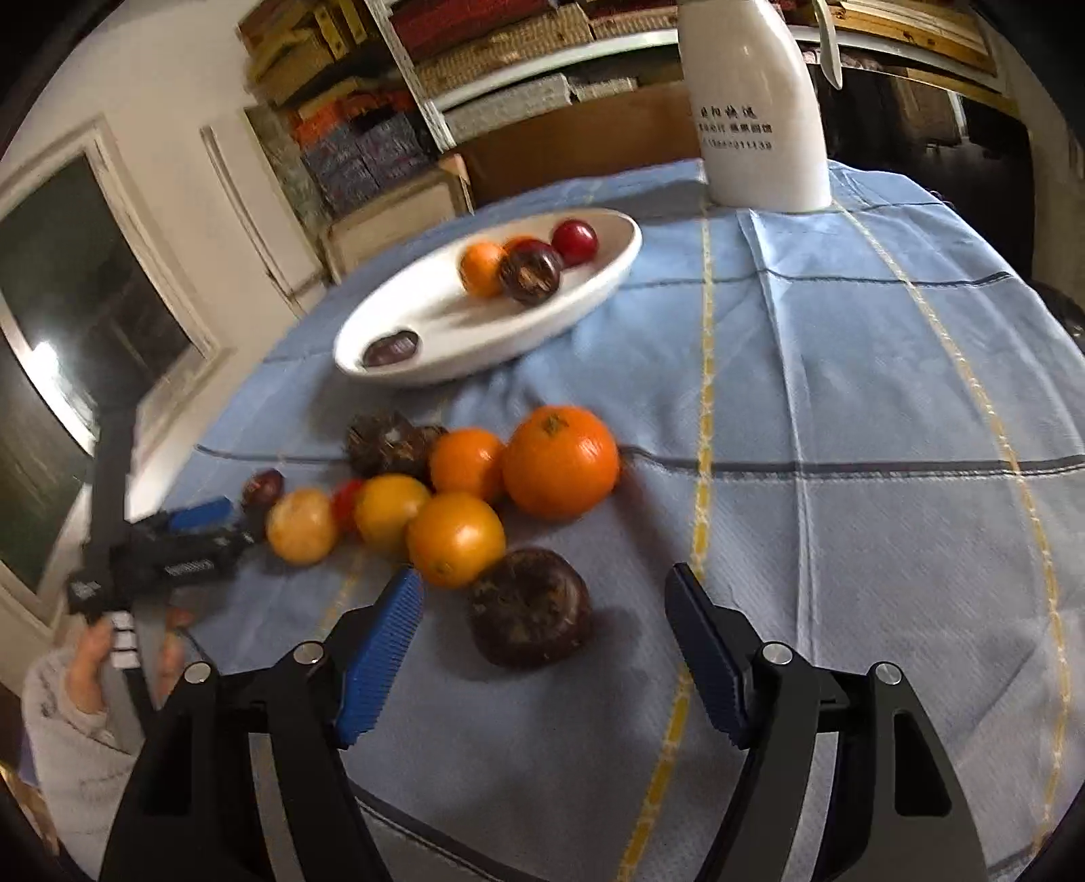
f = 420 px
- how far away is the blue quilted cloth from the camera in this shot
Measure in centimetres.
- 12.3 centimeters
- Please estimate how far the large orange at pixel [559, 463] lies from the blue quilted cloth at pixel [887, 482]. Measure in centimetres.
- 13.1 centimeters
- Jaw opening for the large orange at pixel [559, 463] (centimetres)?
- 4.4 centimeters
